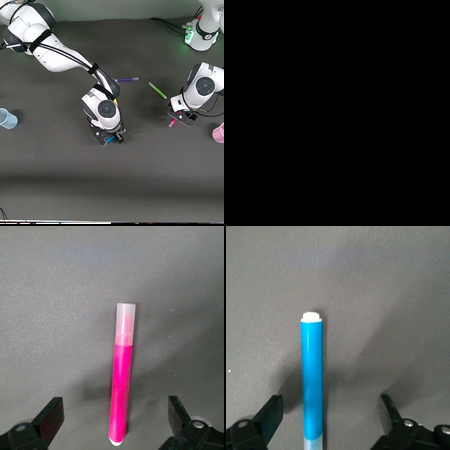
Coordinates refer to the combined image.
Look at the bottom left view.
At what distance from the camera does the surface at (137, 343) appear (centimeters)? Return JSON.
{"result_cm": 16.6}
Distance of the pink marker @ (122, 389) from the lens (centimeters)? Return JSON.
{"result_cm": 16.1}
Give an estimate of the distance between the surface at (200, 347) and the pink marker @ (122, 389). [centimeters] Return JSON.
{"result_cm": 8.3}
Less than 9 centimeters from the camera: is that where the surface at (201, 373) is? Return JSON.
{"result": false}
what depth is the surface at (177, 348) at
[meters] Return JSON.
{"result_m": 0.164}
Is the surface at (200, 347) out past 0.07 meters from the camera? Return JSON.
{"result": true}
